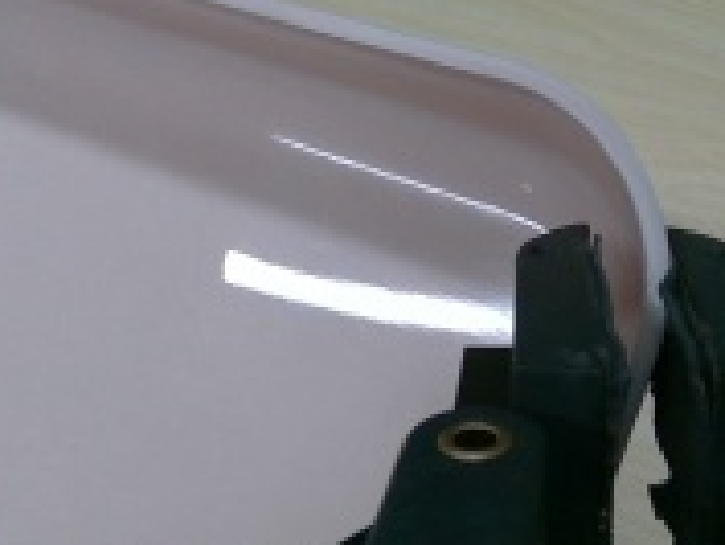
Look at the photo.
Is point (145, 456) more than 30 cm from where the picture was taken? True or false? false
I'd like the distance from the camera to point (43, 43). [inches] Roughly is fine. ~8 in
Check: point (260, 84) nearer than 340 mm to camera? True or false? true
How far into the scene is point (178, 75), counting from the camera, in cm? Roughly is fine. ~18 cm
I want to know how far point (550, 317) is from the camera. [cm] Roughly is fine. ~8 cm
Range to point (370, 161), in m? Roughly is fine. ~0.17 m
